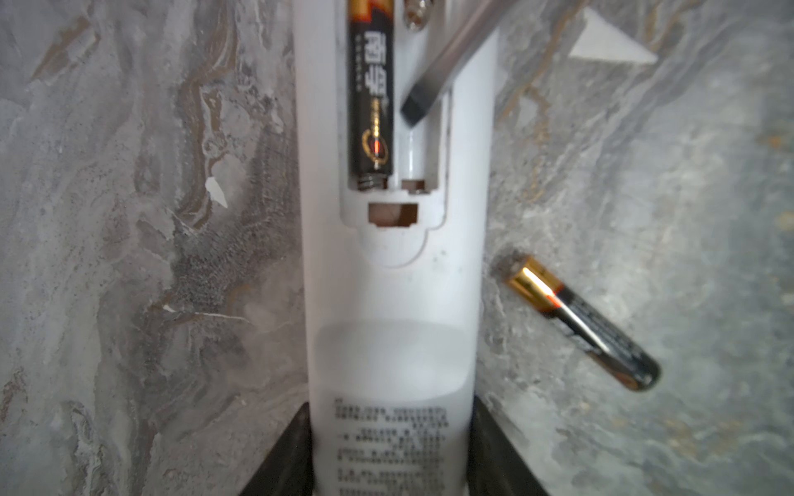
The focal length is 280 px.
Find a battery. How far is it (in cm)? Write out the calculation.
Location: (370, 54)
Opposite edges: (348, 95), (393, 95)
Span in the image = 393 - 348 = 45 px
Actual span ≈ 1.0 cm
Distance from the camera = focal length * actual span / span in the image = 280 * 1.0 / 45 = 6.2 cm
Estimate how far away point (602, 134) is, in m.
0.072
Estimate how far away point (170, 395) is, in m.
0.143
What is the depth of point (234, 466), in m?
0.139
